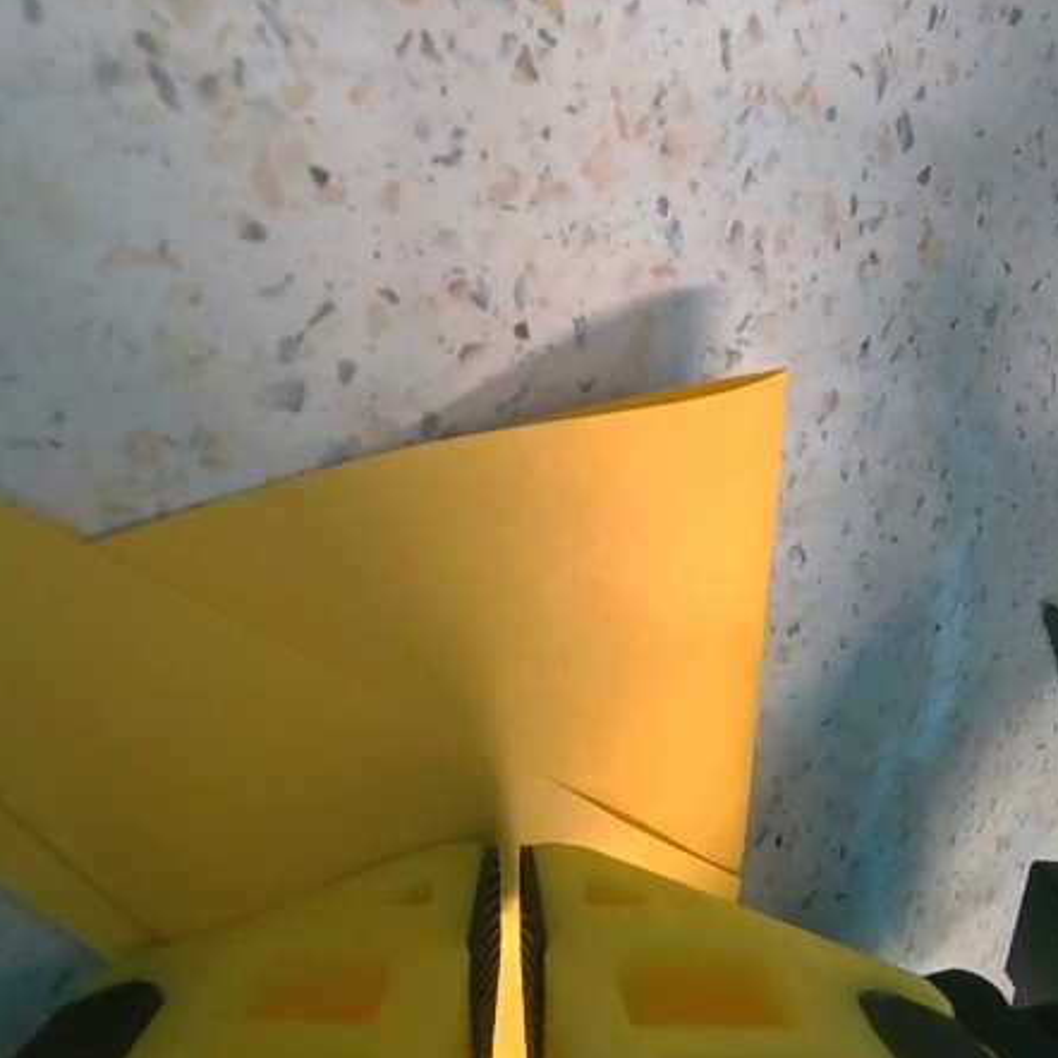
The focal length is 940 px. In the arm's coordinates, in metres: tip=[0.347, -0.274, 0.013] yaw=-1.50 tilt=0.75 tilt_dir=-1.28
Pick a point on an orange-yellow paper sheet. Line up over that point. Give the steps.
Orange-yellow paper sheet: pixel (173, 724)
Spot straight below the gripper: (505, 885)
Error right in the picture ≈ -0.030 m
Error up in the picture ≈ 0.028 m
Picture right, in the arm's axes = (cos(yaw), sin(yaw)) = (cos(-1.50), sin(-1.50)) = (0.071, -0.997)
Picture up, in the arm's axes = (-sin(yaw), cos(yaw)) = (0.997, 0.071)
Move = error right × picture right + error up × picture up = -0.030 × (0.071, -0.997) + 0.028 × (0.997, 0.071) = (0.026, 0.032) m
New position = tip + move = (0.347, -0.274) + (0.026, 0.032) = (0.373, -0.242) m
Distance to move = √(0.026² + 0.032²) = 0.041 m
Lined up to begin with (within 0.02 m)? 0.041 ≥ 0.02, so no
